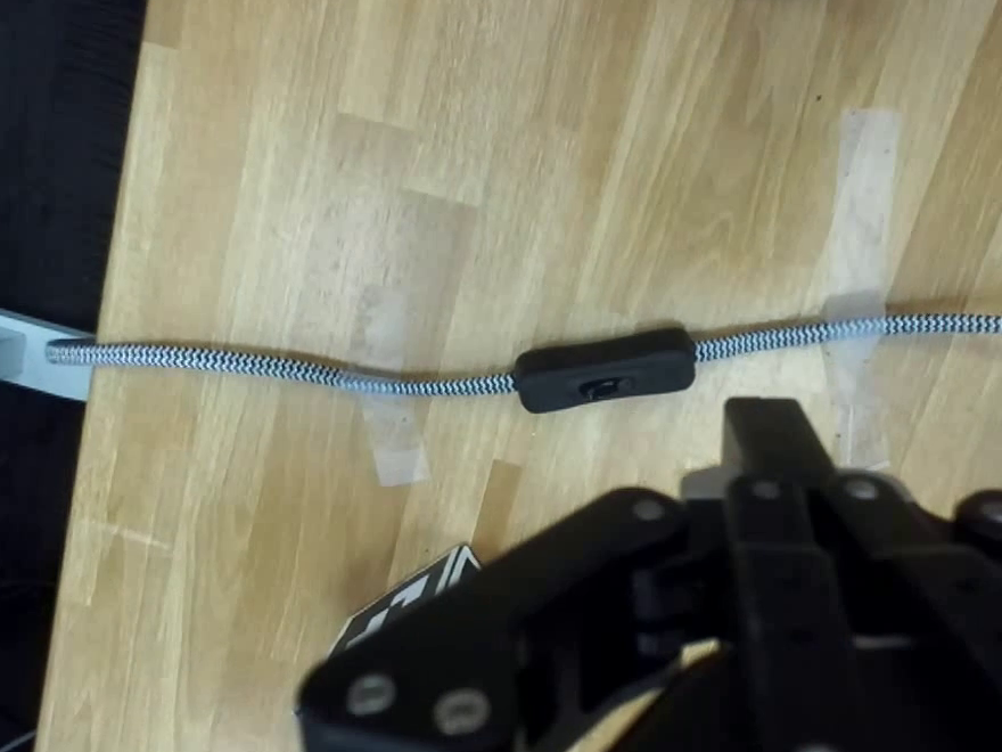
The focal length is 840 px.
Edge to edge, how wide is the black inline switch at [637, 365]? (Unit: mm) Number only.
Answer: 19
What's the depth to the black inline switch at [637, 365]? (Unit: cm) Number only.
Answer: 26.3
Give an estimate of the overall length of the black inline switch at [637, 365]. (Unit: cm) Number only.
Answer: 5.7
